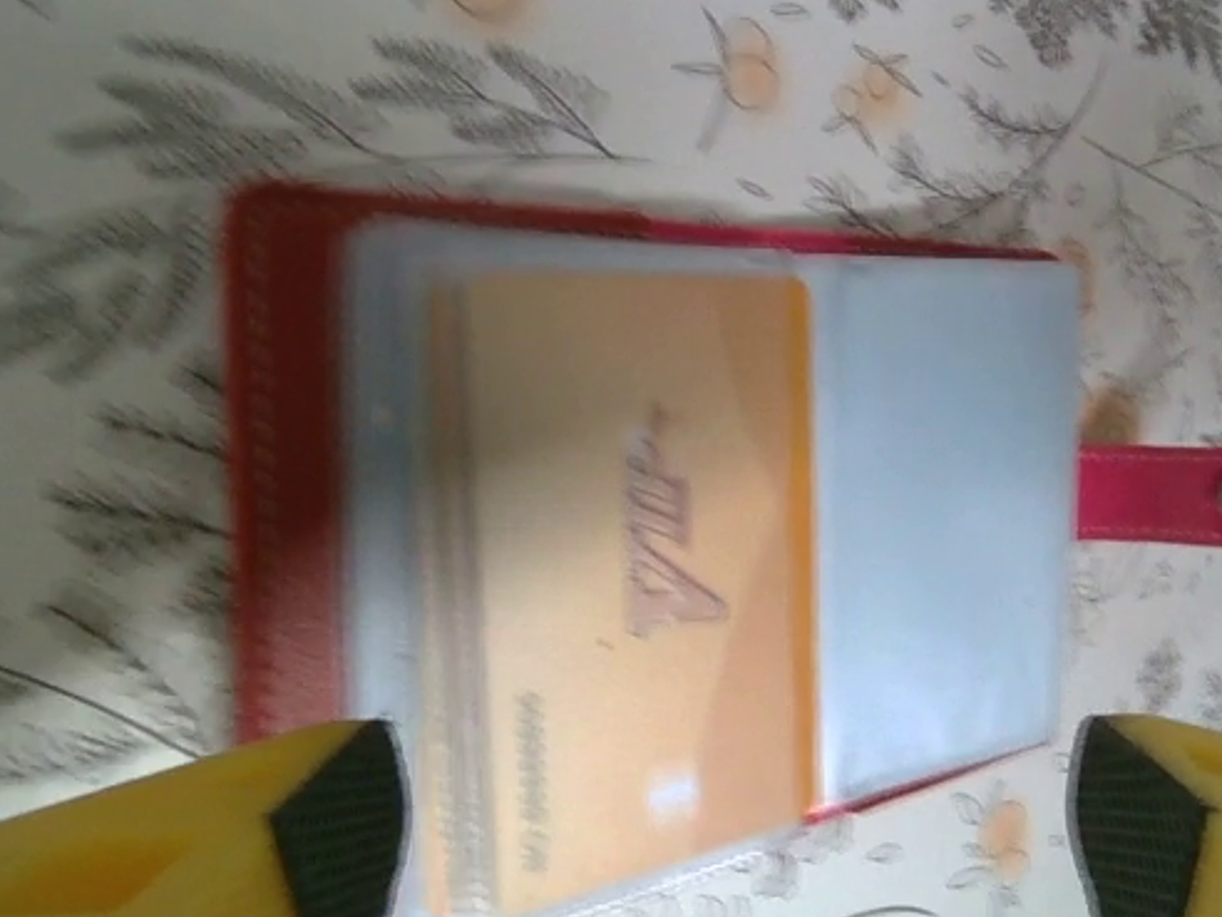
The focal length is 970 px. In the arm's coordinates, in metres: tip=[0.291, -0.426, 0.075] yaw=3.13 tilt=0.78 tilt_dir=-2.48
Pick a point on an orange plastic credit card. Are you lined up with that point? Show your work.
Orange plastic credit card: pixel (612, 585)
Spot straight below the gripper: (530, 668)
Error right in the picture ≈ 0.012 m
Error up in the picture ≈ 0.010 m
Picture right, in the arm's axes = (cos(yaw), sin(yaw)) = (cos(3.13), sin(3.13)) = (-1.000, 0.012)
Picture up, in the arm's axes = (-sin(yaw), cos(yaw)) = (-0.012, -1.000)
Move = error right · picture right + error up · picture up = 0.012 · (-1.000, 0.012) + 0.010 · (-0.012, -1.000) = (-0.012, -0.010) m
New position = tip + move = (0.291, -0.426) + (-0.012, -0.010) = (0.279, -0.436) m
Length of the move = √((-0.012)² + (-0.010)²) = 0.016 m
Lined up (within 0.02 m)? 0.016 < 0.02, so yes
